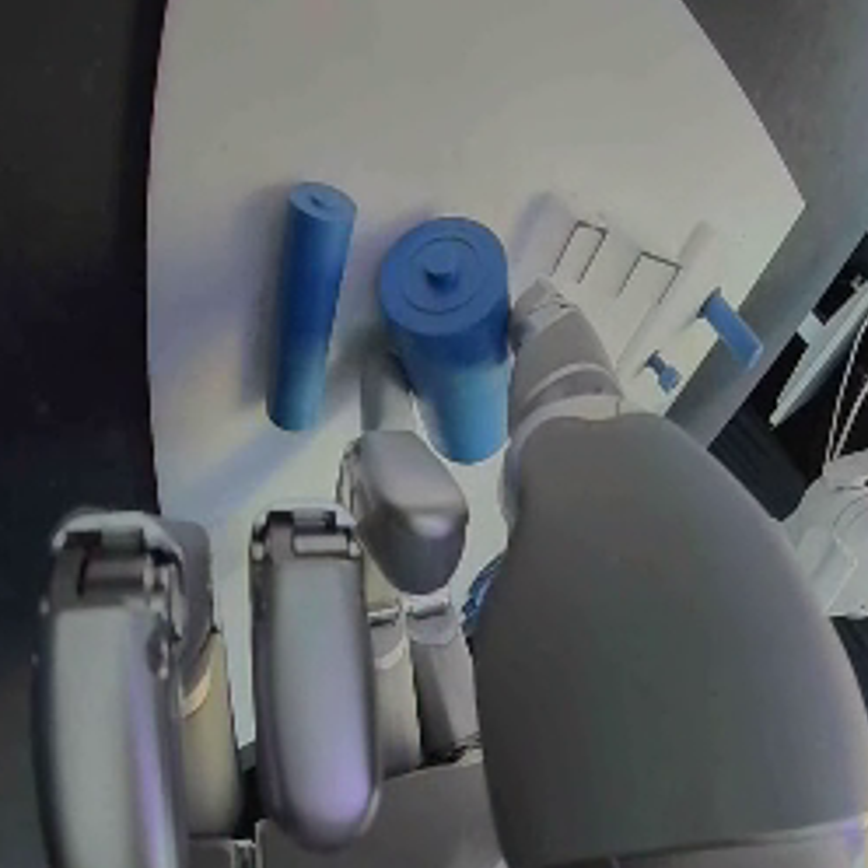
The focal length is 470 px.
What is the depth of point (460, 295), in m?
0.12
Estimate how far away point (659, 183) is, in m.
0.17
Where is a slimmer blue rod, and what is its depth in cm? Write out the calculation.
Location: (306, 299)
Opposite edges: (284, 427), (325, 185)
Size in the image = √((325 - 284)² + (427 - 185)²) = 245 px
True size ≈ 5.0 cm
Distance from the camera = focal length · true size / size in the image = 470 · 5.0 / 245 = 9.6 cm
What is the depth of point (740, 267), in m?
0.28
